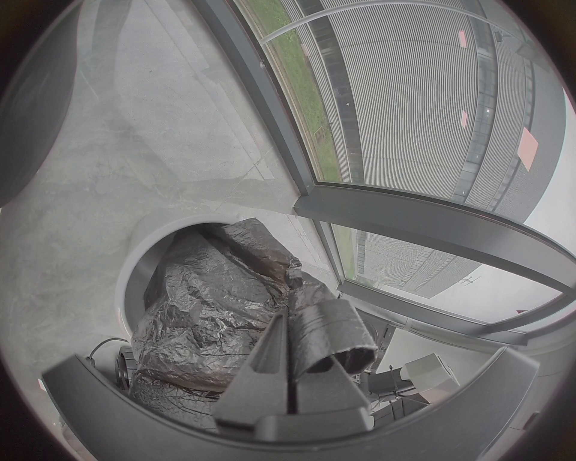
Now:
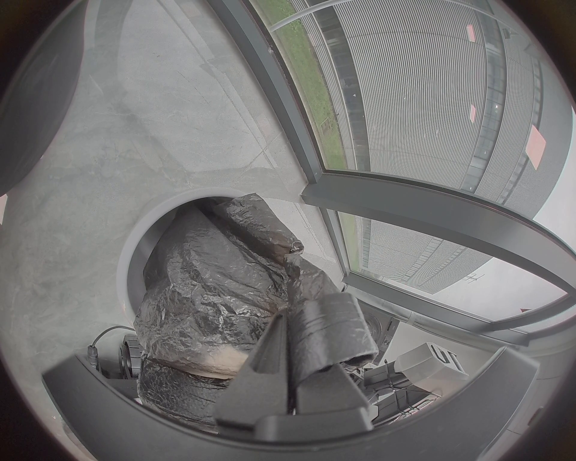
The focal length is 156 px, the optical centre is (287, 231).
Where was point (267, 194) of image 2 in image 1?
[259, 207]
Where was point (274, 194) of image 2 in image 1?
[267, 207]
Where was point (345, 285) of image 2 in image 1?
[340, 293]
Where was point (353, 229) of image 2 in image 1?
[348, 237]
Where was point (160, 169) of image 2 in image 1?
[153, 186]
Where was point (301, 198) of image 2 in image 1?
[293, 210]
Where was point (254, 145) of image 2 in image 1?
[246, 160]
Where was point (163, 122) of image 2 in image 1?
[155, 139]
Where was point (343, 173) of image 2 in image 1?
[335, 186]
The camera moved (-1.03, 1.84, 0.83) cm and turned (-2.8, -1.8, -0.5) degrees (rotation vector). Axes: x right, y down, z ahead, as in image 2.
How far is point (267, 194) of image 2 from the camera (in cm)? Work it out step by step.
In image 1: (259, 207)
Lens distortion: small
With the camera's turn undone = (259, 207) rotated by (2.8, 1.8, 0.5) degrees = (264, 199)
Shift in y = 199 - 194 = 5 px, too small to triangulate
Depth ≈ 52.1 cm
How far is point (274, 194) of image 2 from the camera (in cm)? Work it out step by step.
In image 1: (267, 207)
Lens distortion: small
With the camera's turn undone = (267, 207) rotated by (2.8, 1.8, 0.5) degrees = (272, 199)
Shift in y = 199 - 194 = 5 px, too small to triangulate
Depth ≈ 54.9 cm
